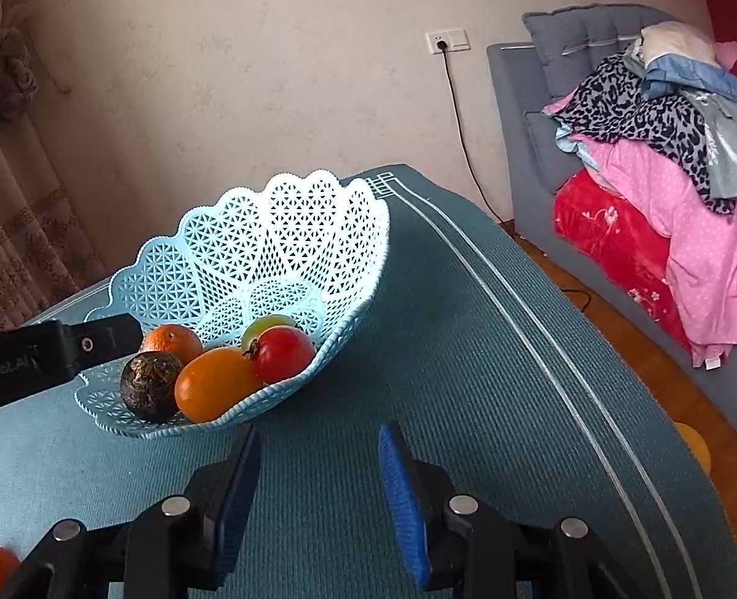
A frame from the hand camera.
In this picture, how far from the camera is the surface at x=595, y=157? Measure in centimetres. Answer: 105.3
In this picture, how far from the camera is the surface at x=603, y=183? Measure in centimetres. Answer: 107.0
In this picture, how far from the camera is the surface at x=302, y=326? Measure in centimetres. Answer: 23.1
In this picture, how far from the camera is the surface at x=629, y=236? Measure in centimetres. Answer: 97.7
In this picture, how far from the camera is the surface at x=107, y=557? Measure in centimetres. Answer: 5.2
In this picture, how far from the camera is the surface at x=612, y=249? Measure in centimetres. Answer: 105.6
